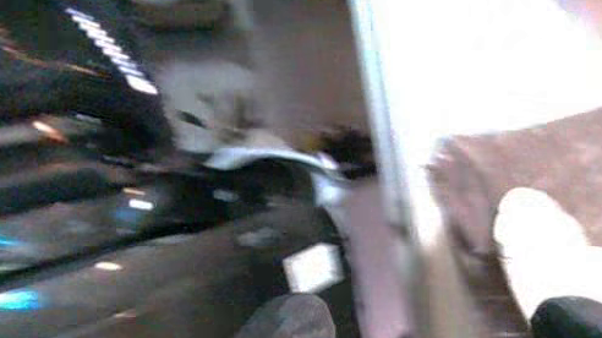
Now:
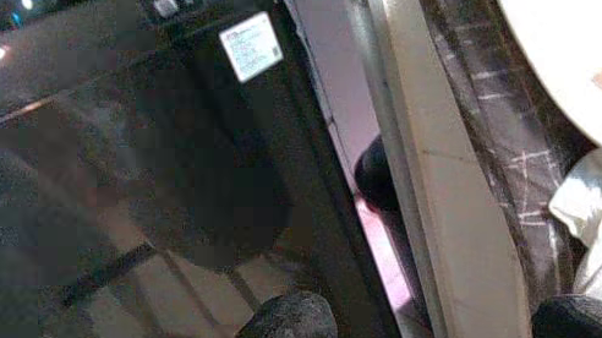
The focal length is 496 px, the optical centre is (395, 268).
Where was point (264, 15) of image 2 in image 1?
[322, 245]
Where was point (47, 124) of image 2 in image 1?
[134, 327]
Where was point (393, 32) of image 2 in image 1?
[428, 269]
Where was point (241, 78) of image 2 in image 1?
[296, 294]
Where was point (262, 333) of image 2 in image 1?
on the gripper
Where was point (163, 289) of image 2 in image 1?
out of view
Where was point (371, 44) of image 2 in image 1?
[408, 275]
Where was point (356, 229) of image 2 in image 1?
out of view
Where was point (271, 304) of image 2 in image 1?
on the gripper
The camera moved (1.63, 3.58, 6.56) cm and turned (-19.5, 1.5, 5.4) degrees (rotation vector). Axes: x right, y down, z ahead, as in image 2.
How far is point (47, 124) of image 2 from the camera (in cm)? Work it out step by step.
Same point in image 1: (134, 327)
Lens distortion: too large to triangulate
Estimated depth ≈ 38.1 cm
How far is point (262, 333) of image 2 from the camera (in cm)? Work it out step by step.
Same point in image 1: it moves with the camera, so can't triangulate
Estimated depth ≈ 7.9 cm
